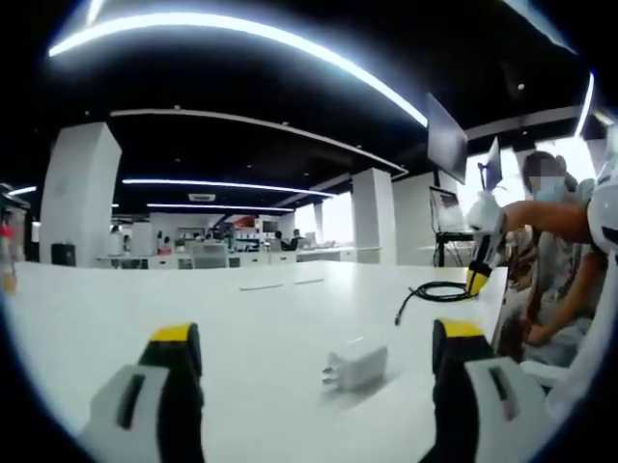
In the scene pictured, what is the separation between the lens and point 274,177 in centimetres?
516.0

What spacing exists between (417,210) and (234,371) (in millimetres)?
5573

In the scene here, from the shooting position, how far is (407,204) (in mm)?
5162

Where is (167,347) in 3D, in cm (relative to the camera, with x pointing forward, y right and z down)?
(6.3, -6.6, 5.4)

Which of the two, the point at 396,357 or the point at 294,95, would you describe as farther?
the point at 294,95

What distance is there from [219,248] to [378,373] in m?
2.189

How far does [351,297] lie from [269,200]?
20.373 ft

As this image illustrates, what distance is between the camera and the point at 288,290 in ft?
1.846

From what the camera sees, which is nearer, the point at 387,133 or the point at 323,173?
the point at 387,133

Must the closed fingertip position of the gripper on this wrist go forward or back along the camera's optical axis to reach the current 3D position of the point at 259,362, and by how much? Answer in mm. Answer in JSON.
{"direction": "forward", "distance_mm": 68}

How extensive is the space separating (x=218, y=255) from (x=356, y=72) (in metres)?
2.464

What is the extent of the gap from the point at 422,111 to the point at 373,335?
123.16 inches

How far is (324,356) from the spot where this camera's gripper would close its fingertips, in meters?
0.130

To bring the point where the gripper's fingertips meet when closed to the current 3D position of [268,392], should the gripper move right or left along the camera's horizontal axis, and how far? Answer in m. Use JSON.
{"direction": "left", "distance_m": 0.037}

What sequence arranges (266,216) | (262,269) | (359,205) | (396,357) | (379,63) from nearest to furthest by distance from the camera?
(396,357), (262,269), (379,63), (359,205), (266,216)

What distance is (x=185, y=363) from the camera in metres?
0.061

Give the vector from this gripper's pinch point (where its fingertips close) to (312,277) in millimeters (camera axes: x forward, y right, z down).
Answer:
(648, 2, 131)

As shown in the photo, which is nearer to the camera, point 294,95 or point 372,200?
point 294,95

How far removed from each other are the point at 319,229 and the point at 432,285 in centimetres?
593.3

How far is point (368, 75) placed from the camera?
5.372ft

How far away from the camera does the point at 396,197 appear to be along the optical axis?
5469 mm

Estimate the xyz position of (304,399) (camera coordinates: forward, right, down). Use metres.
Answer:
(0.129, -0.007, 0.145)

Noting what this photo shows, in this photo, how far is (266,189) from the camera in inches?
230.08

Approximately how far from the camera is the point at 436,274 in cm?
61.3

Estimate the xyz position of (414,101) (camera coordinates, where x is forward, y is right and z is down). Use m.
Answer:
(2.316, 1.532, -1.928)

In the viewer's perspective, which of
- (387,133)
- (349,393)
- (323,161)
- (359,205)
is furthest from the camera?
(359,205)

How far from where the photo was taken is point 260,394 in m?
0.134
